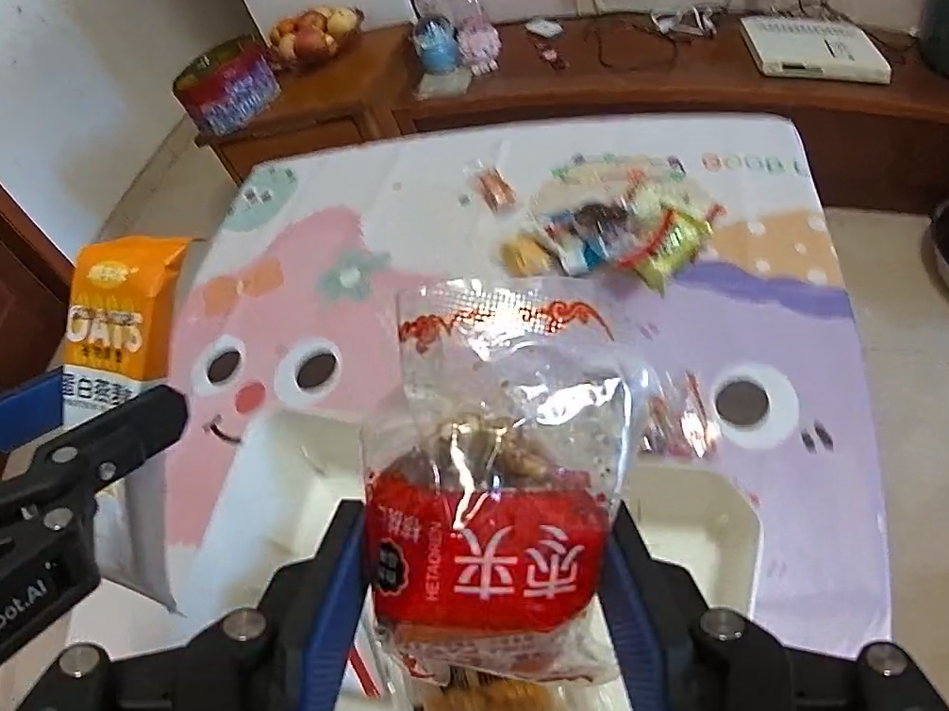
Question: How far is the cartoon-print cloth at [287, 321] away from the red label at [512, 559]? No need to be exact.
Answer: 48 cm.

Question: How far does the red label at [512, 559] extend at its longest? No need to be exact.
Answer: 4 cm.

